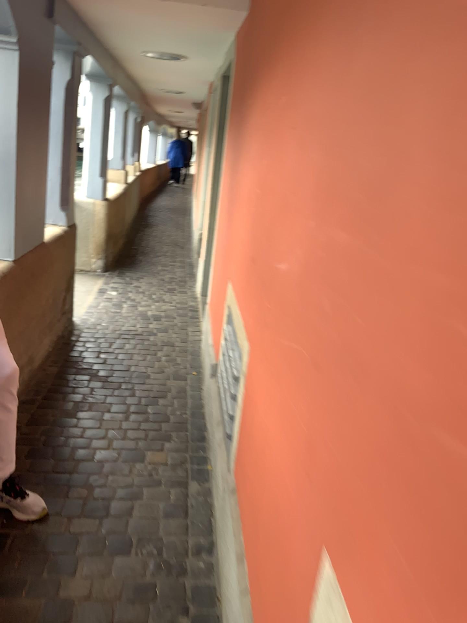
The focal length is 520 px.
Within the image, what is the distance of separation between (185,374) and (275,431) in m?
2.07

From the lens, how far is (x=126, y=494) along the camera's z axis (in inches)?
80.4

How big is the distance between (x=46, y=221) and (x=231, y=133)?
48.3 inches

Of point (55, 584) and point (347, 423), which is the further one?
point (55, 584)

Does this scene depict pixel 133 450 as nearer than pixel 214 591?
No

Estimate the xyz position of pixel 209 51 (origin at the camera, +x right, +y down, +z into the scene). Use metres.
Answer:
(-0.17, -1.88, 3.87)

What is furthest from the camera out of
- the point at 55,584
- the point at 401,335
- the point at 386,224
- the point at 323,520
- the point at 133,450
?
the point at 133,450

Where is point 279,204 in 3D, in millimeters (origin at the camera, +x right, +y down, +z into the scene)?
(120, -256, 1331)

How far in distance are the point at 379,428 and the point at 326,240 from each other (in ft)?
1.24

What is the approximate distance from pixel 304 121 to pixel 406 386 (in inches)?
30.1

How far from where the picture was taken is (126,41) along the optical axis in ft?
12.3

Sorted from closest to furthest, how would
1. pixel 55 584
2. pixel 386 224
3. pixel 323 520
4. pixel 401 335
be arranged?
pixel 401 335, pixel 386 224, pixel 323 520, pixel 55 584

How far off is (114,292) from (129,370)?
1.68 m

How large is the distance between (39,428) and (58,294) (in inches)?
44.9

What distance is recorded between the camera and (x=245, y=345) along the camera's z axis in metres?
1.74

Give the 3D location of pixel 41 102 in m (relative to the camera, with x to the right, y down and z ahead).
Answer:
(-0.89, -0.94, 2.42)

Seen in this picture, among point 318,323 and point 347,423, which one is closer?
point 347,423

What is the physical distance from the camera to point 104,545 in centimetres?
177

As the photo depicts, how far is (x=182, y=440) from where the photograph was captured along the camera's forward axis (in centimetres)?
246

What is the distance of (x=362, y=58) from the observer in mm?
777

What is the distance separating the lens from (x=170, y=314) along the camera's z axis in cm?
427

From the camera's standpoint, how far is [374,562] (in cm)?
58

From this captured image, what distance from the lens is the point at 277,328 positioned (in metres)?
1.23
